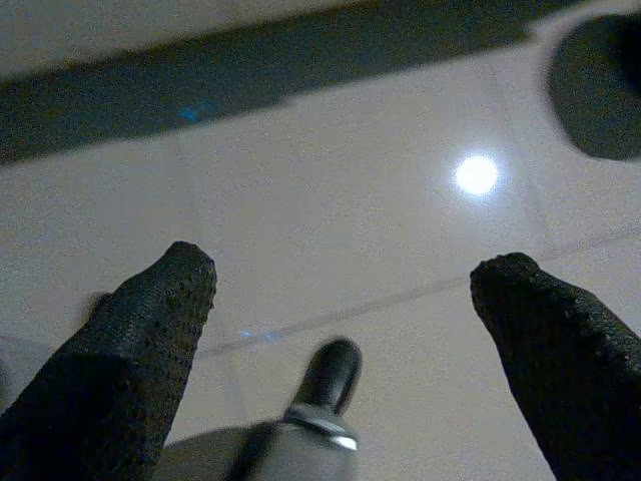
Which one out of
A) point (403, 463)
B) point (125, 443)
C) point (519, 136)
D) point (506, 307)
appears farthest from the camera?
point (519, 136)

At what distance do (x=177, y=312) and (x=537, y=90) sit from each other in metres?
0.834

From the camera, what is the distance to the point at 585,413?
65 millimetres

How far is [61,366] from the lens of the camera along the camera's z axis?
0.197ft

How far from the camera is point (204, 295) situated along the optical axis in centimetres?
9.3

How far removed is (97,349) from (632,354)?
82 millimetres

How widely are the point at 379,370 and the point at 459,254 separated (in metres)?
0.233

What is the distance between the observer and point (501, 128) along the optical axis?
0.723 metres

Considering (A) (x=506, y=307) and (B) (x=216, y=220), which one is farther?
(B) (x=216, y=220)

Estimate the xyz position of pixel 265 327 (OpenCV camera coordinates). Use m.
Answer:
(-0.083, 0.145, 0.628)

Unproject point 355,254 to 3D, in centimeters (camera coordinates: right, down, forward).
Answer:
(5.8, 3.2, 65.5)

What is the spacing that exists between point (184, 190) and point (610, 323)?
25.63 inches

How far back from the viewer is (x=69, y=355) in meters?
0.061

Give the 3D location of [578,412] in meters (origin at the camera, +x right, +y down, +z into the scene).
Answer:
(0.043, 0.030, 0.067)

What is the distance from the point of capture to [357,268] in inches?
25.68

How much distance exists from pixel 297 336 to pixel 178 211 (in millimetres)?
274

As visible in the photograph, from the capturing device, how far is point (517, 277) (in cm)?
8.6

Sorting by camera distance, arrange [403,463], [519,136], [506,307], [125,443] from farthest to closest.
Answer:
[519,136] → [403,463] → [506,307] → [125,443]

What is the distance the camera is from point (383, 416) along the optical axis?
0.618 metres

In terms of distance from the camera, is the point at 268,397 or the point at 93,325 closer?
the point at 93,325

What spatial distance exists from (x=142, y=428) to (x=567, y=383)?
0.072 m

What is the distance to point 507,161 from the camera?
2.336ft

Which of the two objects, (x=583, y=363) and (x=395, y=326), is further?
(x=395, y=326)
